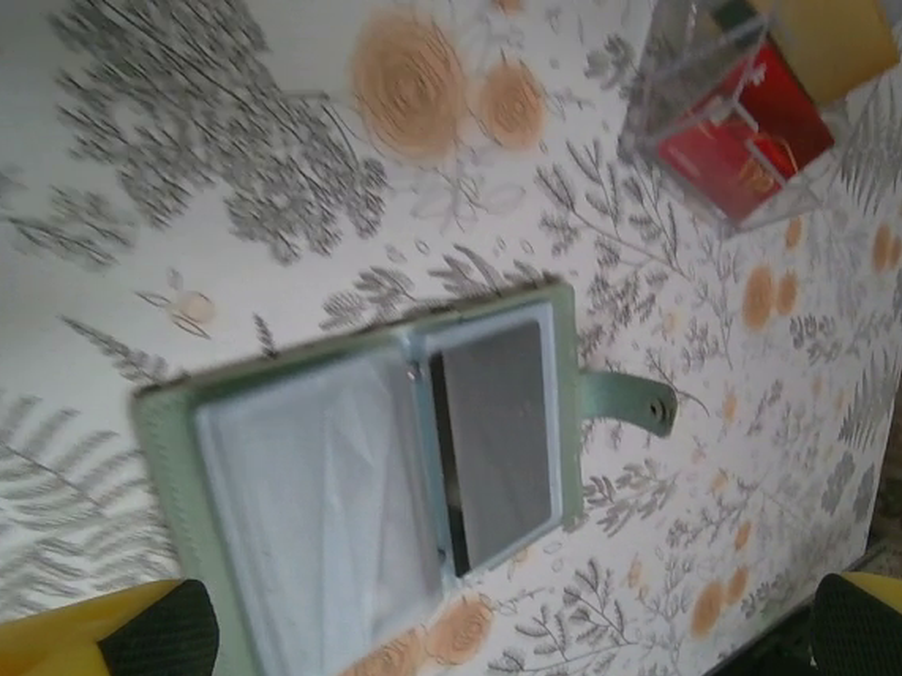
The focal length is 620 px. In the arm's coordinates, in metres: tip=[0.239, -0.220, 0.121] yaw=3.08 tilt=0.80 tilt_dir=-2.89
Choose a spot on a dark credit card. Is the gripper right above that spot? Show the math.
Dark credit card: at (495, 433)
Where the gripper would land: (251, 454)
Error right in the picture ≈ 0.088 m
Error up in the picture ≈ -0.016 m, ignoring height (the point only appears above the landing spot because of the viewpoint)
Picture right, in the arm's axes = (cos(yaw), sin(yaw)) = (cos(3.08), sin(3.08)) = (-0.998, 0.062)
Picture up, in the arm's axes = (-sin(yaw), cos(yaw)) = (-0.062, -0.998)
Move = error right * picture right + error up * picture up = 0.088 * (-0.998, 0.062) + (-0.016) * (-0.062, -0.998) = (-0.087, 0.021) m
New position = tip + move = (0.239, -0.220) + (-0.087, 0.021) = (0.152, -0.199) m
Length of the move = sqrt((-0.087)^2 + 0.021^2) = 0.089 m
Lined up (within 0.02 m)? 0.089 >= 0.02, so no
